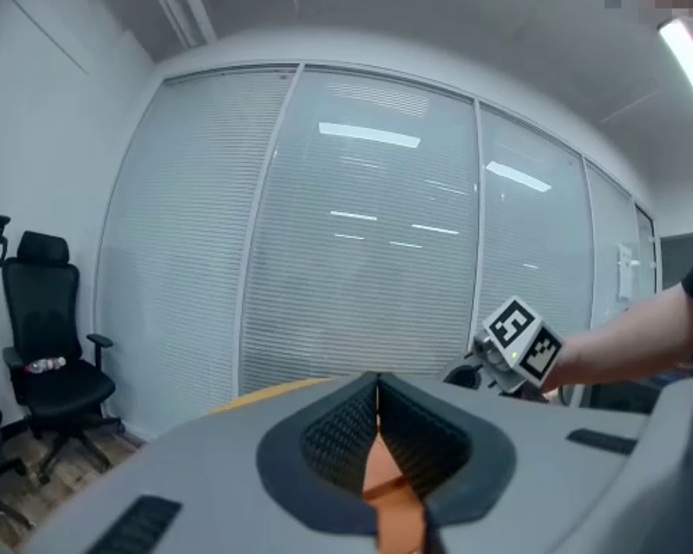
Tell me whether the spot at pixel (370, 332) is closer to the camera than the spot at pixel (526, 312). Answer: No
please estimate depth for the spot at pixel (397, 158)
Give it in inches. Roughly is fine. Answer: Somewhere near 38 inches.
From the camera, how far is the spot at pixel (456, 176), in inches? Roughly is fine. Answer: The camera is 38 inches from the spot at pixel (456, 176).
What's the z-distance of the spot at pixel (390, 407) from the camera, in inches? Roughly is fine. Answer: I'd say 4 inches.
